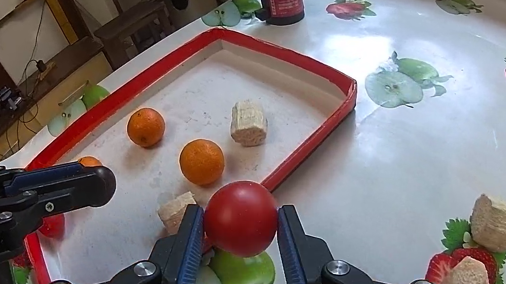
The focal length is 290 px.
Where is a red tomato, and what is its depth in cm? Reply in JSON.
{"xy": [242, 212], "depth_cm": 11.4}
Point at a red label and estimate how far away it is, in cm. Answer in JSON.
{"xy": [284, 4], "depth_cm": 35.6}
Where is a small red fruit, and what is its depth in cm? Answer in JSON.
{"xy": [441, 264], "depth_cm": 14.5}
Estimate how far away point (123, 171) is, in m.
0.262
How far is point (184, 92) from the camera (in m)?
0.323
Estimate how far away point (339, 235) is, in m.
0.180
